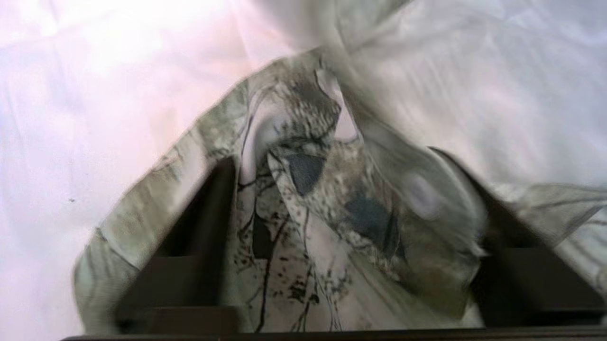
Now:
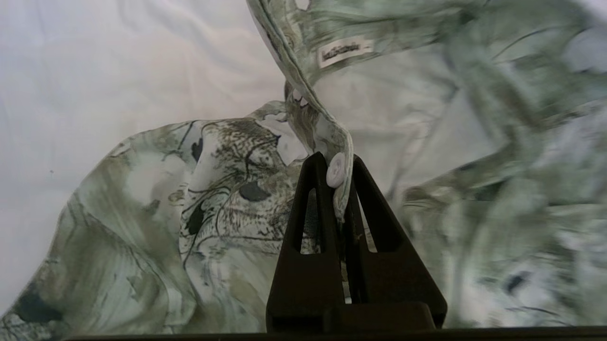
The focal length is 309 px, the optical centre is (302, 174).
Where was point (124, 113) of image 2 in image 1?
[156, 104]
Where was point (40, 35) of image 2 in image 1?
[47, 20]
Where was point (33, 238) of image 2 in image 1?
[53, 300]
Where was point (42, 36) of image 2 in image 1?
[51, 21]
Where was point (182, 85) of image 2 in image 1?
[231, 49]
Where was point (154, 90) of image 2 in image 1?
[193, 63]
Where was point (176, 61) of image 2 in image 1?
[217, 15]
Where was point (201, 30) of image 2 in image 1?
out of view
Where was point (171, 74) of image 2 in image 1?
[214, 35]
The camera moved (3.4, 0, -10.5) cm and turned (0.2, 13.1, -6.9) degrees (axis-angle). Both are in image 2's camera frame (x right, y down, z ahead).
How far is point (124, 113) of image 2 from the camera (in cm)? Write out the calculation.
In image 1: (156, 104)
Lens distortion: small
Corrected for the turn = (156, 104) rotated by (-0.2, -13.1, 6.9) degrees = (69, 71)
Parallax in x = 69 - 124 = -55 px
Pixels from centre = 69 - 302 = -233 px
Depth = (focal length · move right - pixels from centre · move ahead) / parallax = (309 · 3.4 - (-233) · (-10.5)) / (-55) = (1050.6 - 2446.5) / (-55) = -1395.9 / (-55) = 25.4 cm
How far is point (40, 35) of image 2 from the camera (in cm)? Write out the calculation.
In image 1: (47, 20)
Lens distortion: small
Corrected for the turn = (47, 20) rotated by (-0.2, -13.1, 6.9) degrees = (-73, -60)
Parallax in x = -73 - 40 = -113 px
Pixels from centre = -73 - 302 = -375 px
Depth = (focal length · move right - pixels from centre · move ahead) / parallax = (309 · 3.4 - (-375) · (-10.5)) / (-113) = (1050.6 - 3937.5) / (-113) = -2886.9 / (-113) = 25.5 cm
